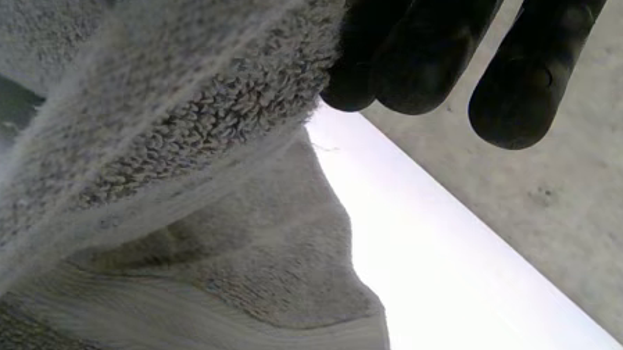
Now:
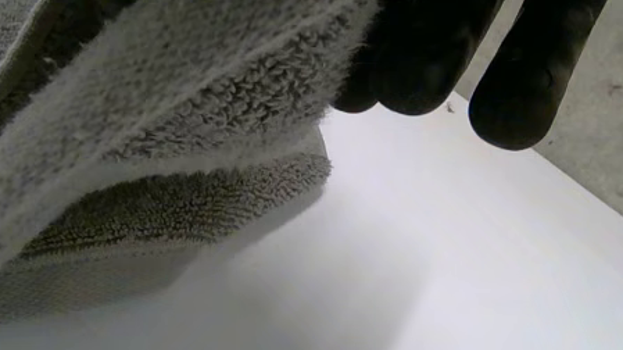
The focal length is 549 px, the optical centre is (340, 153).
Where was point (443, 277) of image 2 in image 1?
out of view
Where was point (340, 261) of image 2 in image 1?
out of view
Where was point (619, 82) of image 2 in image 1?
out of view
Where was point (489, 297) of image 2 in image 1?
out of view
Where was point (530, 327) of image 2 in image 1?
out of view
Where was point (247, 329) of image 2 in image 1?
out of view
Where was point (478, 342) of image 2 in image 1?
out of view
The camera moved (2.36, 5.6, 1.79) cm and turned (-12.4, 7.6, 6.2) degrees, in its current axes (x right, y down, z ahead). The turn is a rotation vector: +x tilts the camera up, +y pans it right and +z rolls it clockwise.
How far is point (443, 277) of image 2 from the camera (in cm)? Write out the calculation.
In image 1: out of view, so can't triangulate
Depth ≈ 29.1 cm
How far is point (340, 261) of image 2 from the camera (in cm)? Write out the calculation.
In image 1: out of view, so can't triangulate
Depth ≈ 25.5 cm
